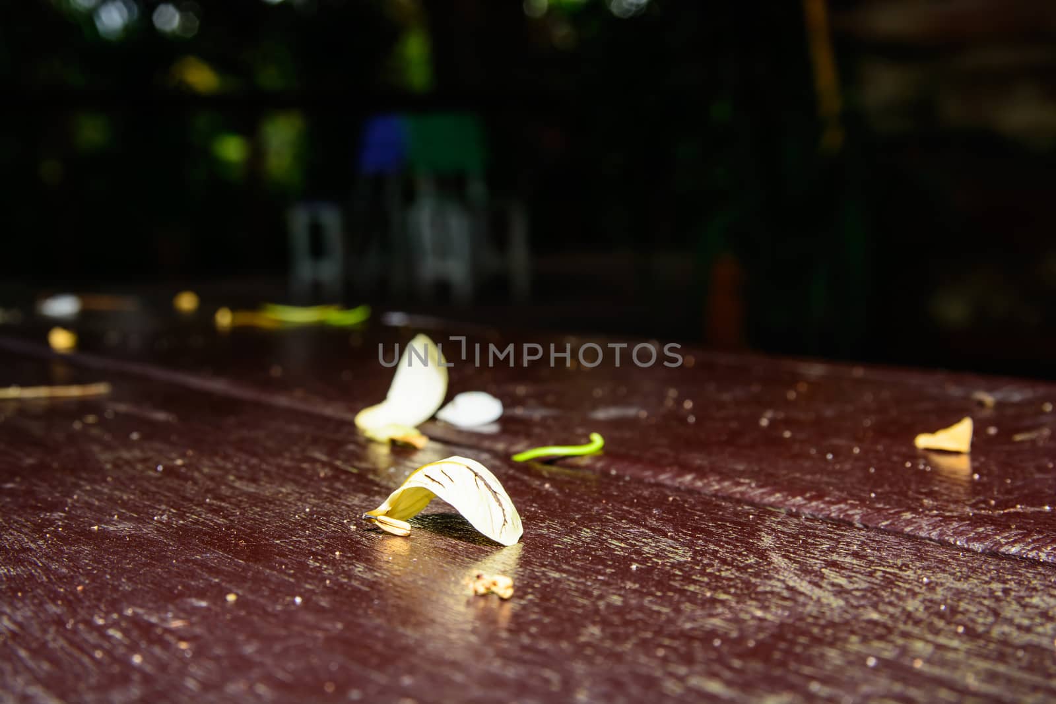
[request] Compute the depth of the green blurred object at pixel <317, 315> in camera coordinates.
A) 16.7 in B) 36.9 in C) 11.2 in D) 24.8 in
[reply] D
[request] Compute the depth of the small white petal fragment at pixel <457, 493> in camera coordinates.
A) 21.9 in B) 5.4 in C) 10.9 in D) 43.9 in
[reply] C
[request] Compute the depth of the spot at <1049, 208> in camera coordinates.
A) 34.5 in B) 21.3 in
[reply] A
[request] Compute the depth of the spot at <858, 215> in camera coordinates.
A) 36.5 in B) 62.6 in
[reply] A
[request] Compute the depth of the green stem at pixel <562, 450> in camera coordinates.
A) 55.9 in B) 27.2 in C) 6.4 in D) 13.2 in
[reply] D
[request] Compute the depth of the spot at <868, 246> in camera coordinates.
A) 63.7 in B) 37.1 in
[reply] B
